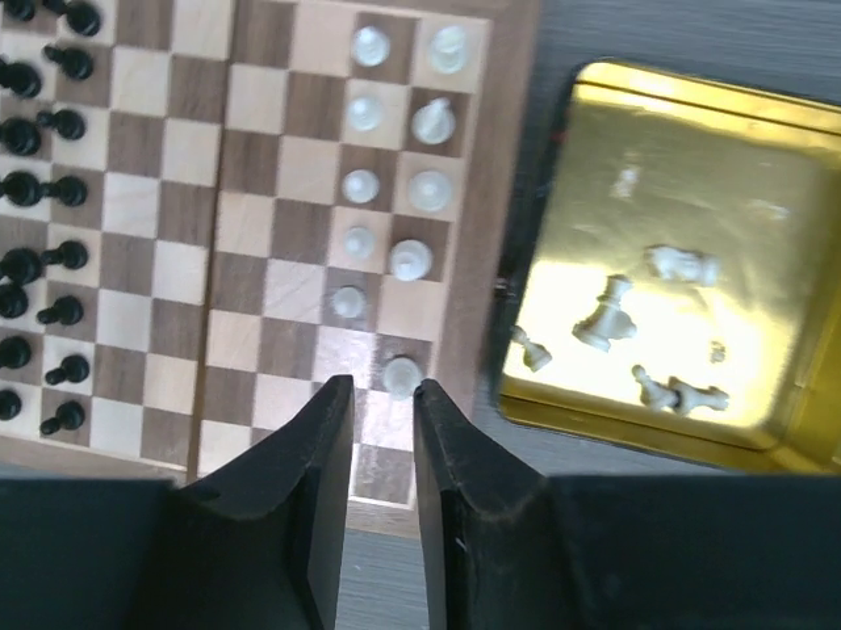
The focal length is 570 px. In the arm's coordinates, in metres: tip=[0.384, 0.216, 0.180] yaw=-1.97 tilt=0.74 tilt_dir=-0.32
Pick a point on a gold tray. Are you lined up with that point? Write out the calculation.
Gold tray: at (760, 159)
Spot straight below the gripper: (405, 320)
Offset right in the picture ≈ 0.179 m
Offset up in the picture ≈ 0.081 m
Picture right, in the arm's axes = (cos(yaw), sin(yaw)) = (cos(-1.97), sin(-1.97)) = (-0.389, -0.921)
Picture up, in the arm's axes = (-sin(yaw), cos(yaw)) = (0.921, -0.389)
Move = offset right · picture right + offset up · picture up = 0.179 · (-0.389, -0.921) + 0.081 · (0.921, -0.389) = (0.005, -0.196) m
Goal = tip + move = (0.384, 0.216) + (0.005, -0.196) = (0.389, 0.020) m
Distance to move = √(0.005² + (-0.196)²) = 0.196 m
Lined up (within 0.02 m)? 0.196 ≥ 0.02, so no
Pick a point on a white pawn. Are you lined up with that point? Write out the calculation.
White pawn: at (402, 377)
Spot straight below the gripper: (405, 320)
Offset right in the picture ≈ -0.002 m
Offset up in the picture ≈ -0.029 m
Picture right, in the arm's axes = (cos(yaw), sin(yaw)) = (cos(-1.97), sin(-1.97)) = (-0.389, -0.921)
Picture up, in the arm's axes = (-sin(yaw), cos(yaw)) = (0.921, -0.389)
Move = offset right · picture right + offset up · picture up = -0.002 · (-0.389, -0.921) + (-0.029) · (0.921, -0.389) = (-0.026, 0.013) m
Goal = tip + move = (0.384, 0.216) + (-0.026, 0.013) = (0.358, 0.229) m
Distance to move = √((-0.026)² + 0.013²) = 0.029 m
Lined up (within 0.02 m)? 0.029 ≥ 0.02, so no
